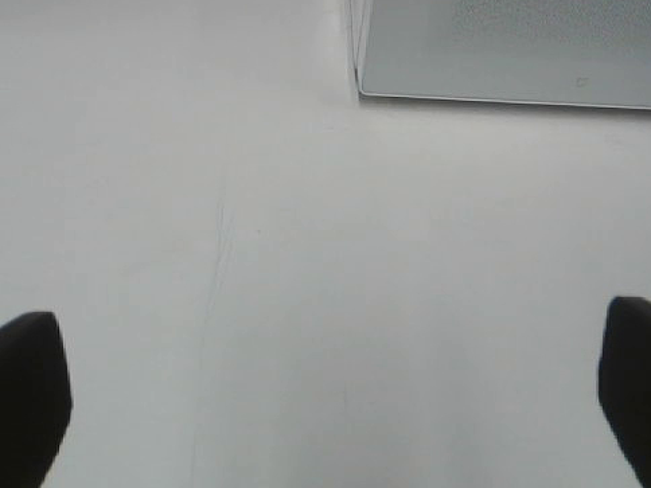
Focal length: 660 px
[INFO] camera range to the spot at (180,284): 420 millimetres
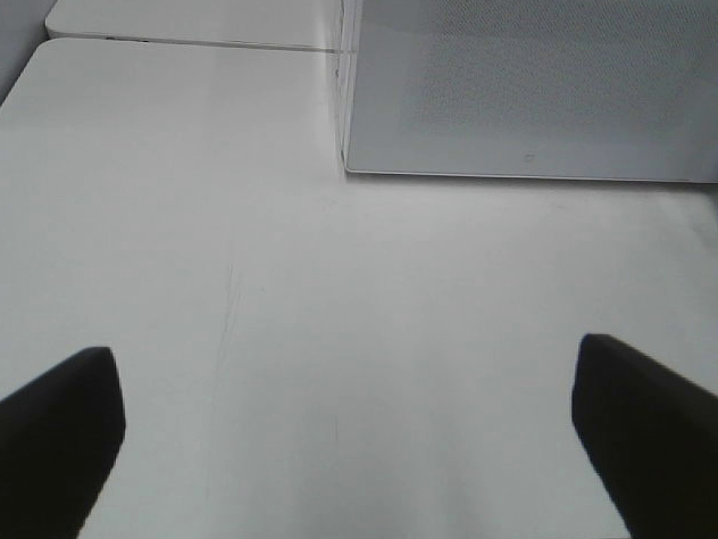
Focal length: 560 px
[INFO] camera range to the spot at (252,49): 684 millimetres
